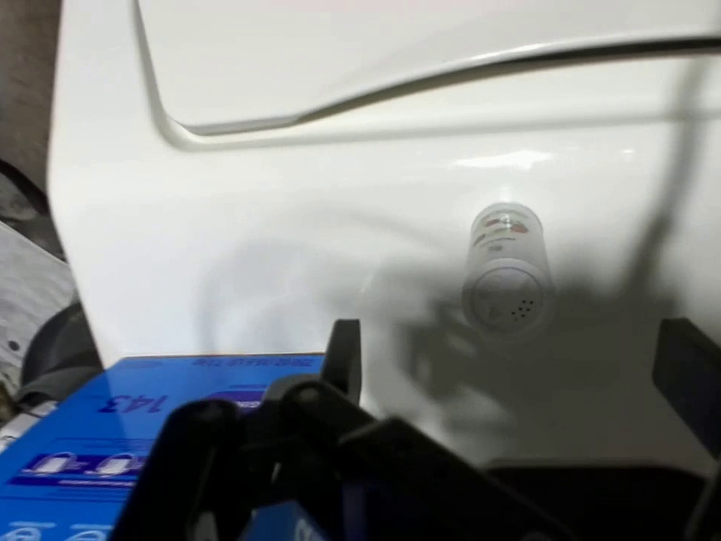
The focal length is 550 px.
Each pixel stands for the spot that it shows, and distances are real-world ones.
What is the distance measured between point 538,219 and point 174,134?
237 mm

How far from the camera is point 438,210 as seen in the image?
340 mm

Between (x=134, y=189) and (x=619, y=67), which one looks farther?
(x=134, y=189)

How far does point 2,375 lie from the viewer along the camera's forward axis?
3.545ft

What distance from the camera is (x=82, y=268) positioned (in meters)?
0.40

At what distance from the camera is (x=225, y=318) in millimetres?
393

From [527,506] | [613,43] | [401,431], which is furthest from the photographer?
[613,43]

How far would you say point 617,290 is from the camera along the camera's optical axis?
1.099 ft

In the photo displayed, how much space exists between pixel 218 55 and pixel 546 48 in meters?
0.20

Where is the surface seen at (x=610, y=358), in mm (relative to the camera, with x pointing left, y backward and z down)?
(-163, -347, 57)

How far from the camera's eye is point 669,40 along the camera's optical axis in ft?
1.00

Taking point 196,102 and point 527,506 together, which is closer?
point 527,506

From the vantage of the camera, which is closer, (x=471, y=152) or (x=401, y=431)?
(x=401, y=431)

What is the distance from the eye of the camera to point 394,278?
1.175 feet

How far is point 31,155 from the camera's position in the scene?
1.21m

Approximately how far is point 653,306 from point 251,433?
0.993 feet

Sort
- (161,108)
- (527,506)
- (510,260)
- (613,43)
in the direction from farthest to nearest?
(161,108)
(613,43)
(510,260)
(527,506)

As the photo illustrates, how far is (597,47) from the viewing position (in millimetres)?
320

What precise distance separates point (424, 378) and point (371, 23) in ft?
0.76

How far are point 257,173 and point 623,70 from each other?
0.23 meters

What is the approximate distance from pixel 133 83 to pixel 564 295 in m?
0.31

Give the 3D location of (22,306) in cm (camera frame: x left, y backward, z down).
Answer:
(61.8, -106.8, 6.7)

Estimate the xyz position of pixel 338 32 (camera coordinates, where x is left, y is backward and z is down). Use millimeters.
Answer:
(13, -338, -145)
